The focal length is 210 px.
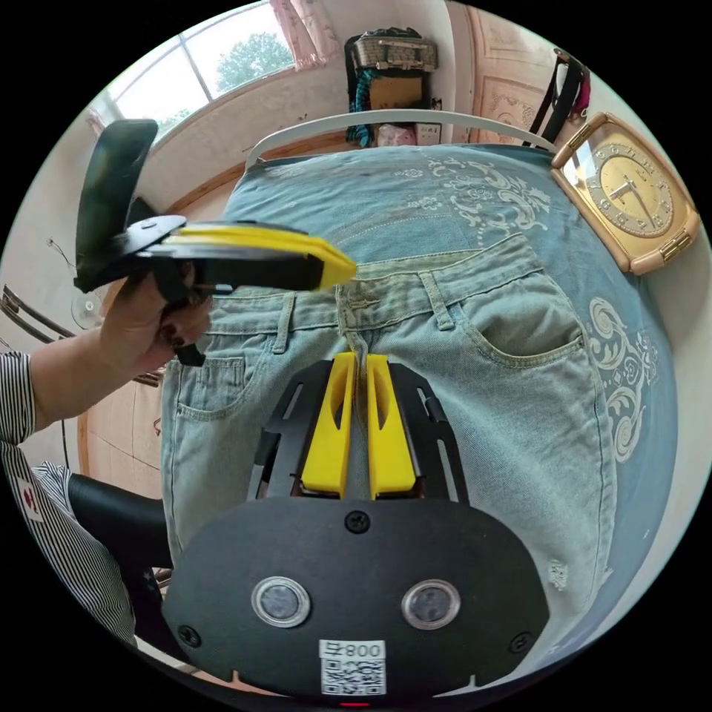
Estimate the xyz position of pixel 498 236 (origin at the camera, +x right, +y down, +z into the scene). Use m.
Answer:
(0.223, -0.202, 0.258)

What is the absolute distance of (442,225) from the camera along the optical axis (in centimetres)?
27.5

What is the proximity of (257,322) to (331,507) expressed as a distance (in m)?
0.254

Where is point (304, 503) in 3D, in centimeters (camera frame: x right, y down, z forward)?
(-1.5, 3.9, 4.9)

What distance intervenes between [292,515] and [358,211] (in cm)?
39.9

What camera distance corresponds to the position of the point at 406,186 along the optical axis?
1.047 ft

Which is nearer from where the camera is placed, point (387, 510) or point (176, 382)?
point (387, 510)

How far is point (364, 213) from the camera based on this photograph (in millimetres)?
303

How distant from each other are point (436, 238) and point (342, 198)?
0.205 metres

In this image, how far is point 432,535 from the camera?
4.2 centimetres

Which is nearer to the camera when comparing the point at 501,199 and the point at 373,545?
the point at 373,545

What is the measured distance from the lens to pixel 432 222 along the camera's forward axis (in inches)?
11.02

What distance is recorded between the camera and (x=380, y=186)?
32.7 cm

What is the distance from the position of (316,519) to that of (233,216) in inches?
22.57

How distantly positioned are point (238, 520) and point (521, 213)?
53.8 centimetres

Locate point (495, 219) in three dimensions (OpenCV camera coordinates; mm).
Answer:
(240, -254, 272)

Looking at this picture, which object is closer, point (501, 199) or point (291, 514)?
point (291, 514)

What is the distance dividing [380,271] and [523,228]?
0.299 metres

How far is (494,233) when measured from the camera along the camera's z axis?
0.261 m

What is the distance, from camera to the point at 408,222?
0.285 m

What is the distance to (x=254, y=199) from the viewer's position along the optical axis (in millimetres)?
376
